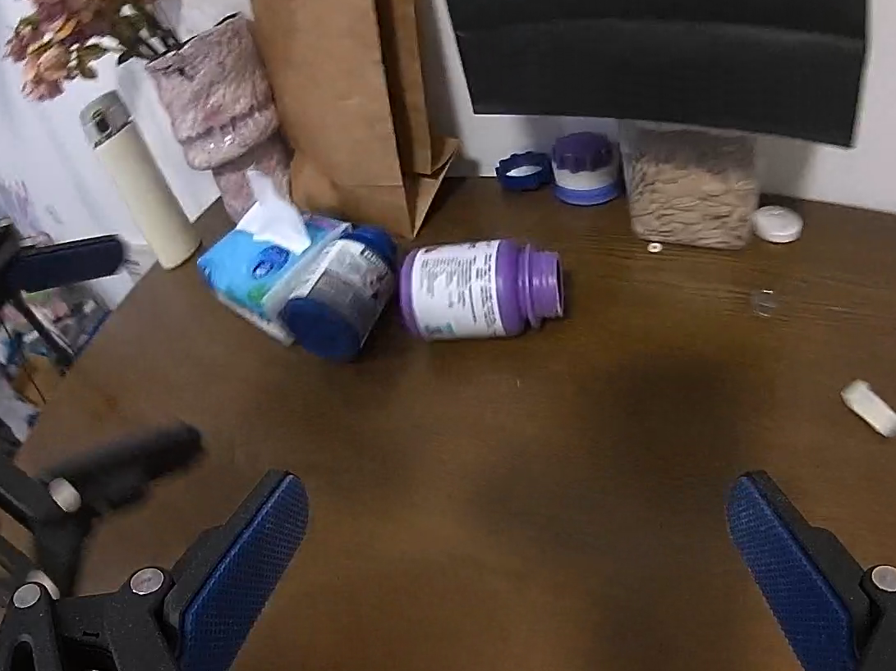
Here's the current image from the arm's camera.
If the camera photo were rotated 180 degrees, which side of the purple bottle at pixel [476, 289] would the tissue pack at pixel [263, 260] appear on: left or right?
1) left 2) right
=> 2
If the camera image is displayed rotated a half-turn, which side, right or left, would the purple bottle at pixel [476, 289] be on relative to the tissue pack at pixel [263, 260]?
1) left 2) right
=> 1
